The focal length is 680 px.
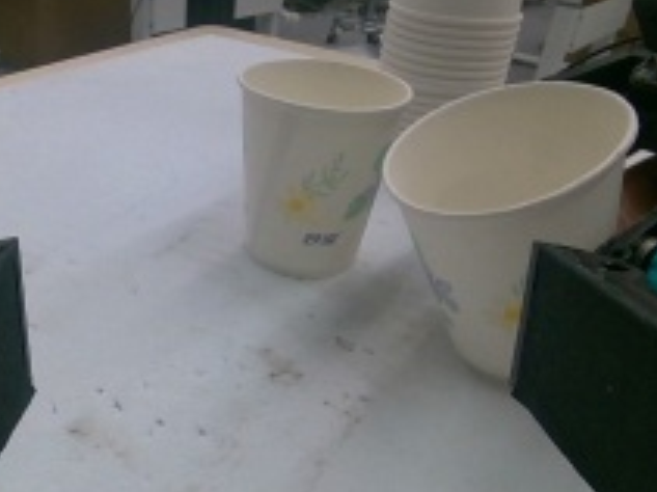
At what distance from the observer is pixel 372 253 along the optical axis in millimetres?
334

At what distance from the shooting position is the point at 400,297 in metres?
0.302

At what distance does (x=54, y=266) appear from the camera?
11.00 inches

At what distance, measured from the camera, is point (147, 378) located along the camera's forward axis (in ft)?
0.748

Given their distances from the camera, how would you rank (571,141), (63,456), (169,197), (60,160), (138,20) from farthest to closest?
(138,20)
(60,160)
(169,197)
(571,141)
(63,456)

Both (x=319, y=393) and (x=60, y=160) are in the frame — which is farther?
(x=60, y=160)

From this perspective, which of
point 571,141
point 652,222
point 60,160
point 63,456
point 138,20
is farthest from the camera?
point 138,20

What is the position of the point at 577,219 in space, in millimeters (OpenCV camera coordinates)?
(70, -7, 211)

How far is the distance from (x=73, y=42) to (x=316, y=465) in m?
2.510

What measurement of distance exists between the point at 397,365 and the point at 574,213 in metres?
0.086

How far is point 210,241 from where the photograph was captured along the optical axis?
1.050 ft

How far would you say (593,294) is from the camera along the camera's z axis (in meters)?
0.094

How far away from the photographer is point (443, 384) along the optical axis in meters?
0.255

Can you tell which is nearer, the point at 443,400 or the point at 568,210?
the point at 568,210

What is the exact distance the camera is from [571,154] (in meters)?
0.254

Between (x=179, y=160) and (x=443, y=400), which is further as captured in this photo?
(x=179, y=160)

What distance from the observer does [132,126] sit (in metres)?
0.439

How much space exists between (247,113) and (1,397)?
0.664 ft

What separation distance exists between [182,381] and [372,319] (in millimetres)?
88

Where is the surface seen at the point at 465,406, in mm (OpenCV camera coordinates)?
(46, 56, 245)

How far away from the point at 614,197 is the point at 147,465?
162mm

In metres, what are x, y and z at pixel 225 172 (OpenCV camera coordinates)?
(-0.061, -0.043, 0.394)

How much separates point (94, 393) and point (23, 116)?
0.925 ft
